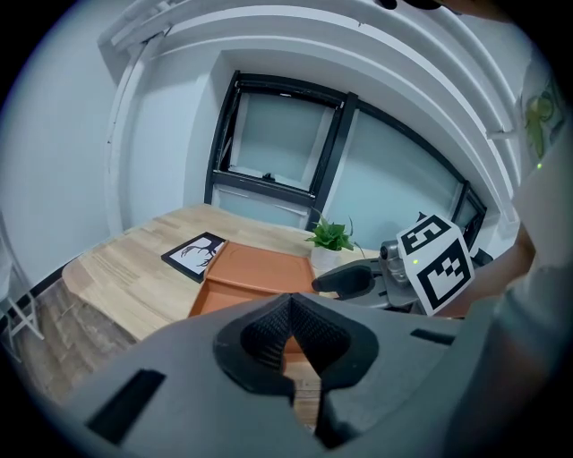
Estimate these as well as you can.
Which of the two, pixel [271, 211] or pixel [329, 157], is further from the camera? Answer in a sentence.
Pixel [271, 211], it's more distant.
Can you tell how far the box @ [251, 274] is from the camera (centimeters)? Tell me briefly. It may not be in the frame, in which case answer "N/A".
Somewhere near 28.3 cm.
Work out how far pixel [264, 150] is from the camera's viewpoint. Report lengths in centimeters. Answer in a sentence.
The camera is 106.9 cm from pixel [264, 150].
